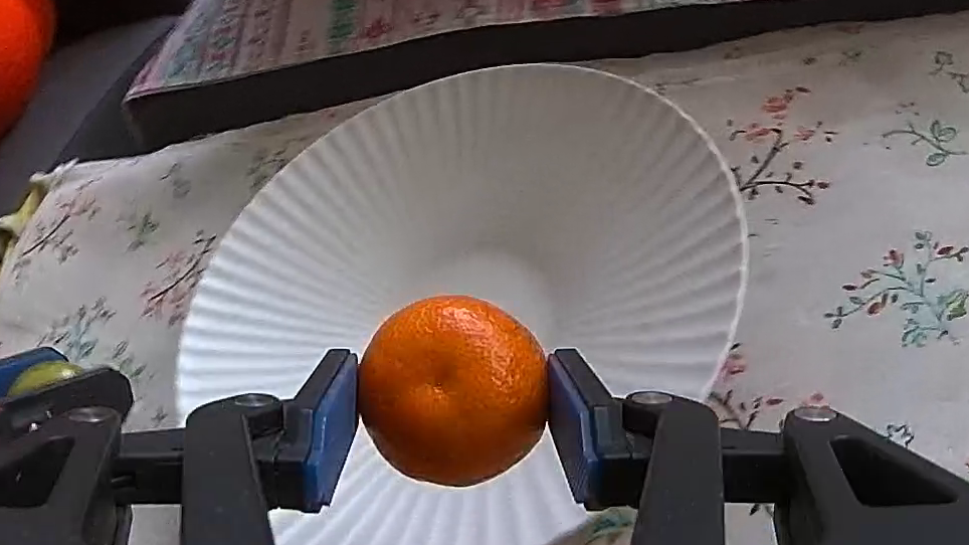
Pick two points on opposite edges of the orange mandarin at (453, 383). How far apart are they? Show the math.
Actual size ≈ 3.6 cm
Edge pixels: (453, 295), (453, 487)
Size in the image = 487 - 295 = 192 px
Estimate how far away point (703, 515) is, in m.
0.067
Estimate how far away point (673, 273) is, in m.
0.230
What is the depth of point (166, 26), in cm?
58.8
